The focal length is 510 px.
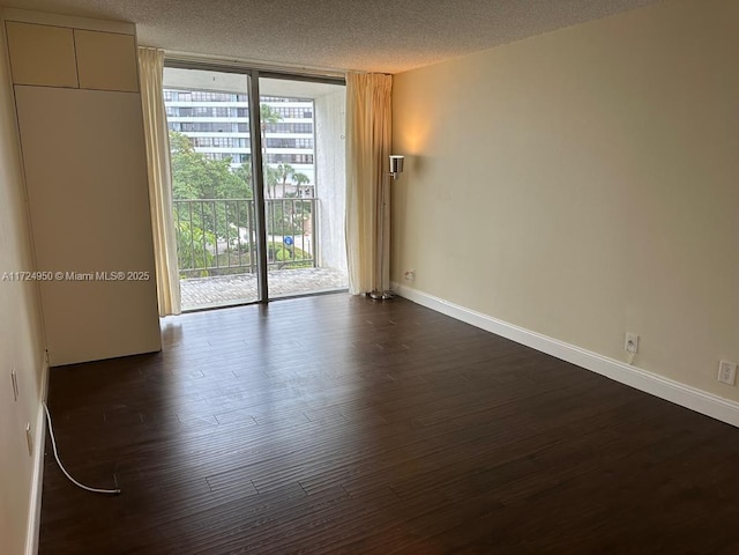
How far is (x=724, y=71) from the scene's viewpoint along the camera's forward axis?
2658mm

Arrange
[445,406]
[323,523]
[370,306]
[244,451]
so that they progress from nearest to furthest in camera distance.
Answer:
1. [323,523]
2. [244,451]
3. [445,406]
4. [370,306]

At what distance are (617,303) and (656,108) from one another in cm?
123

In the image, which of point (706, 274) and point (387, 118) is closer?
point (706, 274)

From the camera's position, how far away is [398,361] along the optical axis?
3748mm

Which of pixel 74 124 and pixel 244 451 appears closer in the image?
pixel 244 451

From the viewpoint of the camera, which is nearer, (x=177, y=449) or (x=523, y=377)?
(x=177, y=449)

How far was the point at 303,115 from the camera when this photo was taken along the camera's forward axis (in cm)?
612

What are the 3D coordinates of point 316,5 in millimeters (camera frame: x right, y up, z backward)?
(-312, 1613, -3018)

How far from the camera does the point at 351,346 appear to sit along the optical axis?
4059 millimetres

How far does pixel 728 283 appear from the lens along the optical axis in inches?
109

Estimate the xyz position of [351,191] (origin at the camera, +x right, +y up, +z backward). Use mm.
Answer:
(-192, 922, -5449)

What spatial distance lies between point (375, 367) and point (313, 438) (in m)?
1.06

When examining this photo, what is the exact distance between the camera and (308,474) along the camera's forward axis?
2.35m

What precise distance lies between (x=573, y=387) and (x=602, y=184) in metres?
1.35

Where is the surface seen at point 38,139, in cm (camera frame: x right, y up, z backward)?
(-217, 91, -334)

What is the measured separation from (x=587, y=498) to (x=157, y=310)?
317 cm

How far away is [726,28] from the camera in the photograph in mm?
2627

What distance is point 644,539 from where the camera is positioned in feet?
6.34

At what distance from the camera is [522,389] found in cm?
327

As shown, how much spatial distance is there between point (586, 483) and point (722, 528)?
1.65 ft

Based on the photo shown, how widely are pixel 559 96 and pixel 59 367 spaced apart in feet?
13.2

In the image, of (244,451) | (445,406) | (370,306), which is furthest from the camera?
(370,306)
